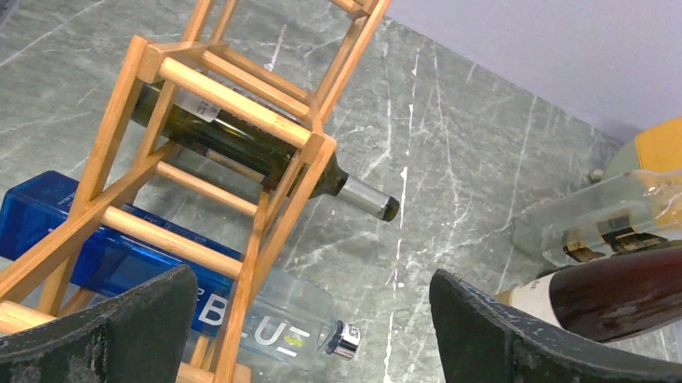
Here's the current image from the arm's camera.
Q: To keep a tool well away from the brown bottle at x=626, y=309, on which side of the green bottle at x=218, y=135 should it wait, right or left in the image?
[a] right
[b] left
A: b
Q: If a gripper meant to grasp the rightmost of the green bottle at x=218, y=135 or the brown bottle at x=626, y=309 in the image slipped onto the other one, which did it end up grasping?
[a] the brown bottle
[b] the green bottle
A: b
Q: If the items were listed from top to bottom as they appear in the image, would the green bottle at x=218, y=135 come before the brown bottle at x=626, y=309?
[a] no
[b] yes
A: b
